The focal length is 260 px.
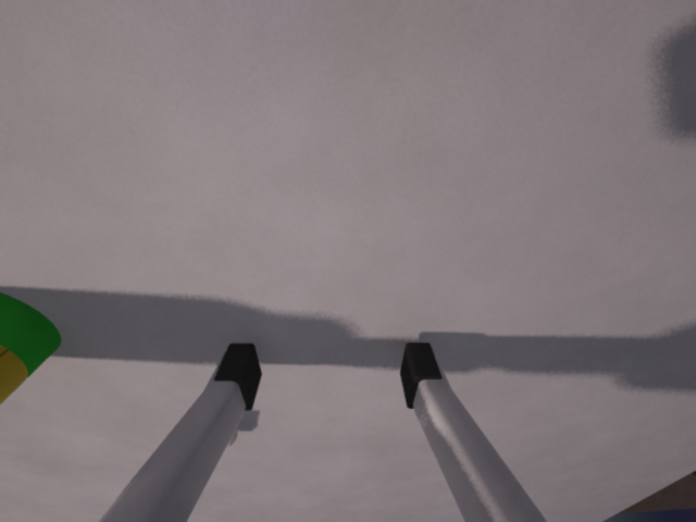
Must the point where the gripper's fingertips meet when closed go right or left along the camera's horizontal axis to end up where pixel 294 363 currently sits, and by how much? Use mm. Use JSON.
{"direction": "left", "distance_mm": 19}

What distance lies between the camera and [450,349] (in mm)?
124

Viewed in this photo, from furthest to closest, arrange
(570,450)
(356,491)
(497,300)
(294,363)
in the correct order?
(356,491) > (570,450) > (294,363) > (497,300)

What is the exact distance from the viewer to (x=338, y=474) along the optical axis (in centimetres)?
21.8

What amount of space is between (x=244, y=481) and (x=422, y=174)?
27.7cm

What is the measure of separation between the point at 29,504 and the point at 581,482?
0.511 m

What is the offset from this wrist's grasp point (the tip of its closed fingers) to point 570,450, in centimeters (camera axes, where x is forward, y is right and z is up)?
(8.6, 17.8, -10.3)

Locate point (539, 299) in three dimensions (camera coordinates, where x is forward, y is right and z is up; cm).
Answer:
(10.7, 7.8, -1.6)

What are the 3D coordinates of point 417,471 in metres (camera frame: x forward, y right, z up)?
(0.219, 0.058, -0.175)

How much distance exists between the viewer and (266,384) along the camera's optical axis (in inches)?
5.40

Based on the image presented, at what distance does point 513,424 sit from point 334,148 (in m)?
0.205

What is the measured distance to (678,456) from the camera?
0.707 feet

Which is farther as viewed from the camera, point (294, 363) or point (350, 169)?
point (294, 363)

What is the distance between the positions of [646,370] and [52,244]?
26.8 centimetres

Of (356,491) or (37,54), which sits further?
(356,491)

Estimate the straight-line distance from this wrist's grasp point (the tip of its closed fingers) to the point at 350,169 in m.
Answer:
0.081

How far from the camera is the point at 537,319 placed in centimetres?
11.4

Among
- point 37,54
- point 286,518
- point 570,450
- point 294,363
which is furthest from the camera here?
point 286,518

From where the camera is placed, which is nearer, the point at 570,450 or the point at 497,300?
the point at 497,300

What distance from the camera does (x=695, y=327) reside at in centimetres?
12.0

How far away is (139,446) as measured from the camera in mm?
176

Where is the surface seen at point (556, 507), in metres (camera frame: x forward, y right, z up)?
(0.300, 0.238, -0.281)

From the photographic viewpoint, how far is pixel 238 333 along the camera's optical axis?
0.372 ft

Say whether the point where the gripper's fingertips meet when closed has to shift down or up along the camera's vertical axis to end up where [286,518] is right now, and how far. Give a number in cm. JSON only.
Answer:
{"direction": "down", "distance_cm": 24.4}

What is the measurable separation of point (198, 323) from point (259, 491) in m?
0.222

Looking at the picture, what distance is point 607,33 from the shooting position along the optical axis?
5.9cm

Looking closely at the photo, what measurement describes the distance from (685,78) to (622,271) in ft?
0.208
